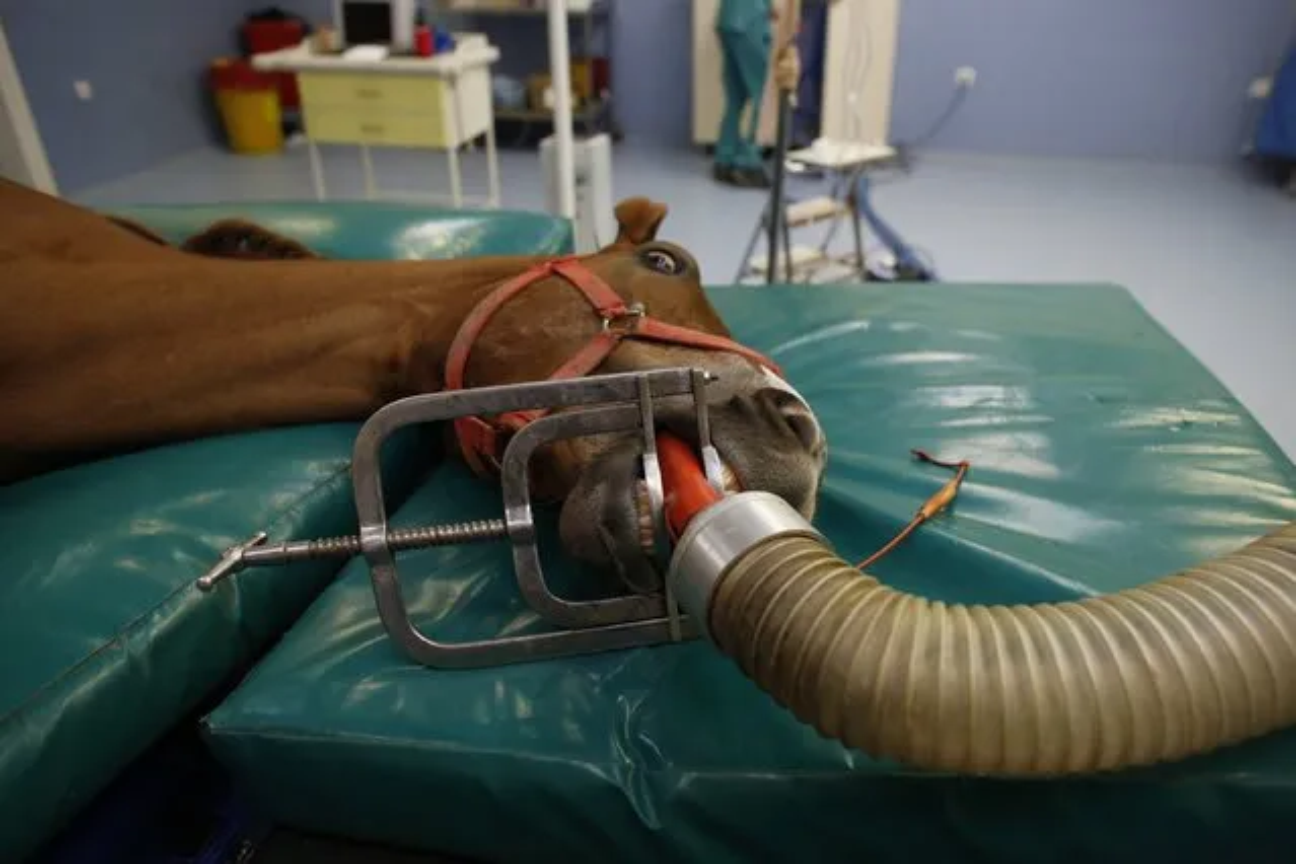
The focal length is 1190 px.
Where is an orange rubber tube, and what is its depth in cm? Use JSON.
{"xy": [682, 483], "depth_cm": 79.7}
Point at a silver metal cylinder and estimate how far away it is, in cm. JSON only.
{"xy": [727, 544], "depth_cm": 72.9}
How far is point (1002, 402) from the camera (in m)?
1.194
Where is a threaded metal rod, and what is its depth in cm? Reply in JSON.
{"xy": [345, 548], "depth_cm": 80.3}
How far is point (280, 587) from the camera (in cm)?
97.8
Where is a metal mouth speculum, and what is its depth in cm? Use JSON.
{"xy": [518, 518], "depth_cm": 82.0}
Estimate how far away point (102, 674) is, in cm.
81.8
